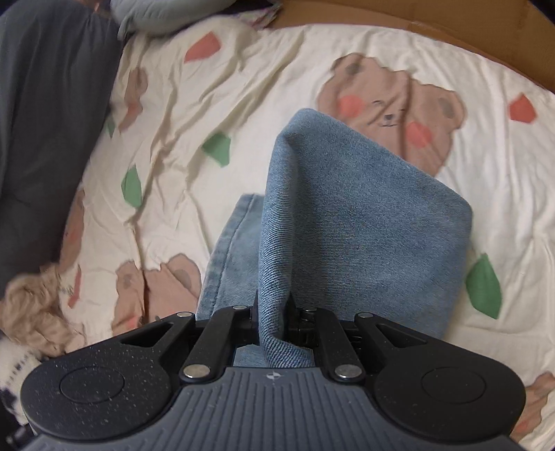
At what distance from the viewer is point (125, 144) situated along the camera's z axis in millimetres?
424

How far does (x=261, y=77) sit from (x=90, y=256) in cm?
45.2

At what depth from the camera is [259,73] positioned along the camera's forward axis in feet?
1.185

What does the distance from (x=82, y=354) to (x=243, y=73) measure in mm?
444

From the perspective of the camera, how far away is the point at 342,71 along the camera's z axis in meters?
0.325

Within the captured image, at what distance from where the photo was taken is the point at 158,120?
15.72 inches

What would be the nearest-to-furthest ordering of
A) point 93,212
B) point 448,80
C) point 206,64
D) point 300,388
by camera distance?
point 300,388, point 448,80, point 206,64, point 93,212

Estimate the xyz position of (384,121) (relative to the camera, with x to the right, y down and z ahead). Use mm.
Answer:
(142, -146, 292)

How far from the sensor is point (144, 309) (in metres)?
0.347

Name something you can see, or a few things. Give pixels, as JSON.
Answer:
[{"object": "jeans", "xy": [347, 215]}, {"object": "dark grey blanket", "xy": [42, 121]}, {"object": "crumpled tan garment", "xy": [31, 312]}]

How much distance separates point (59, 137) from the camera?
39.0cm

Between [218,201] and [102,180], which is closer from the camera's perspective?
[218,201]

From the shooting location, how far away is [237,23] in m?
0.374

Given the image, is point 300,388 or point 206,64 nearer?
point 300,388

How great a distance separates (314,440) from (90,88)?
645 millimetres

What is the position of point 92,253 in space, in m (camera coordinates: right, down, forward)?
(-0.356, 0.037, 0.420)

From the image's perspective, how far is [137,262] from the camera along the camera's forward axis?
36.7 cm

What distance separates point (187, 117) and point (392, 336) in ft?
1.391
